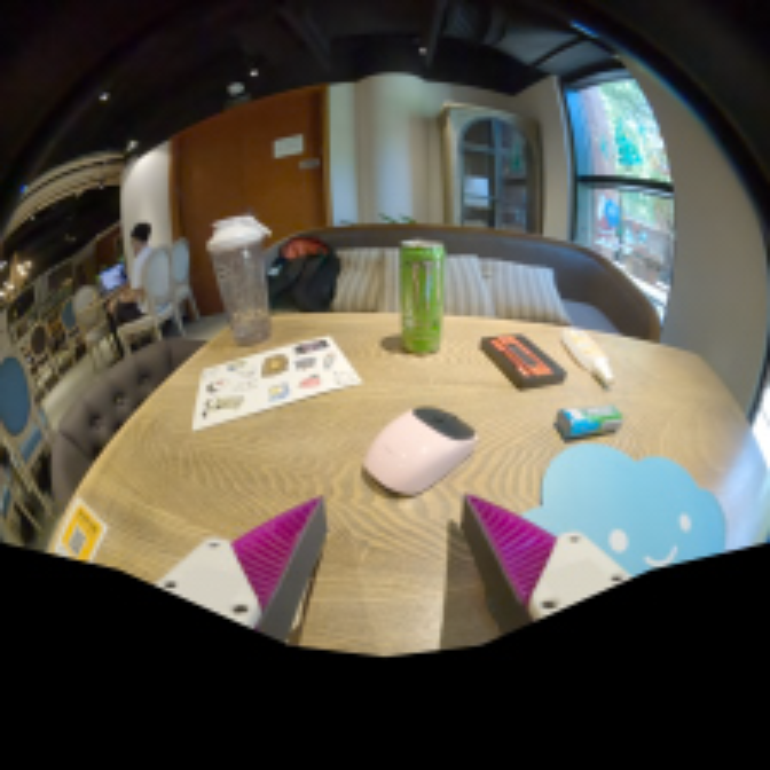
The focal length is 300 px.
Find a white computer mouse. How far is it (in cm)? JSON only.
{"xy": [417, 448], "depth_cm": 22.9}
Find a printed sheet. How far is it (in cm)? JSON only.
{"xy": [273, 376], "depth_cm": 38.3}
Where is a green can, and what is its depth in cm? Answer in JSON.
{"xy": [421, 293], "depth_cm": 36.6}
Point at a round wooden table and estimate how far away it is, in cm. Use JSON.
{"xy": [345, 517], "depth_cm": 21.0}
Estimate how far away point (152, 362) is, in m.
0.61
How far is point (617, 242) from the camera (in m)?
1.34
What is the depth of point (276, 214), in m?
2.51
